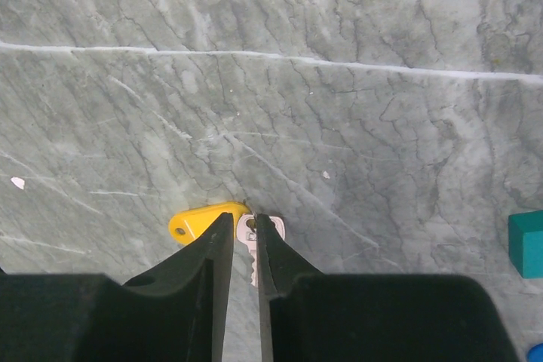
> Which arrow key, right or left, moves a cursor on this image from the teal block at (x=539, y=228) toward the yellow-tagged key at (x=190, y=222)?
left
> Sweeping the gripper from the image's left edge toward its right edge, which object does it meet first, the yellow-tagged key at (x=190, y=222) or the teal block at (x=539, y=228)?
the yellow-tagged key
